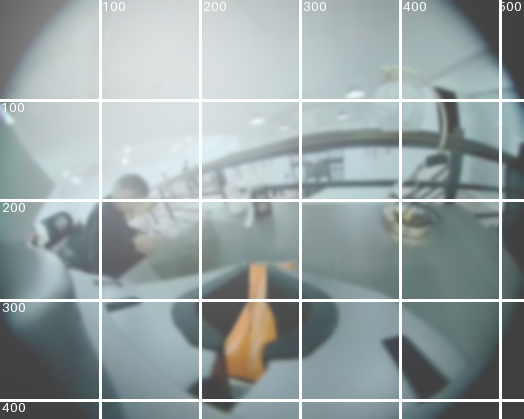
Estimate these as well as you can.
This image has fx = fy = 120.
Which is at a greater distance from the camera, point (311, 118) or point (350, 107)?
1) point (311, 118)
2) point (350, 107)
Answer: 1
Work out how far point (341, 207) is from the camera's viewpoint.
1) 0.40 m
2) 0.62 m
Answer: 1
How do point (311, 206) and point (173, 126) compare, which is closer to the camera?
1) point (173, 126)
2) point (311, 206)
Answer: 2
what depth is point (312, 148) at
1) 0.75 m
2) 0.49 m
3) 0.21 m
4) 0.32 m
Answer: 2
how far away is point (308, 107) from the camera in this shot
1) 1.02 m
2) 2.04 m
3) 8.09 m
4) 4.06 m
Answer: 4
